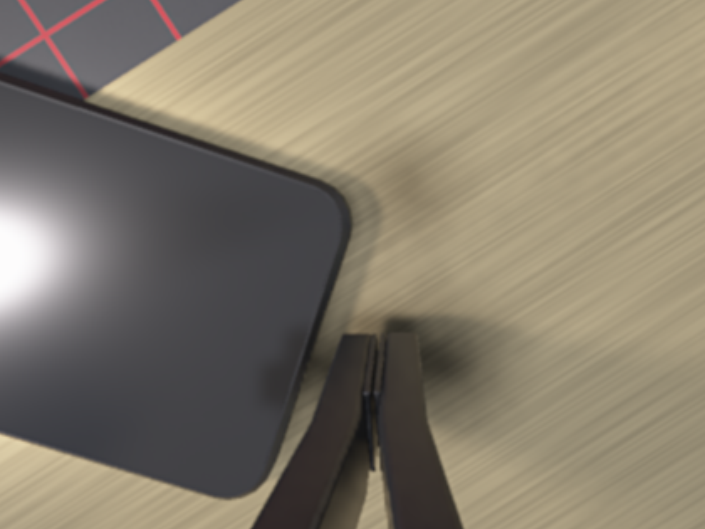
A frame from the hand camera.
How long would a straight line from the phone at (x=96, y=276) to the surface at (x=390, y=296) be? approximately 2.5 in
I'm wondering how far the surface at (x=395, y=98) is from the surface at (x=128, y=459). approximately 3.9 in
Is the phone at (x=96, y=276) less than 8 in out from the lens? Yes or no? yes
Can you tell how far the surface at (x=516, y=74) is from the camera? approximately 4.1 in
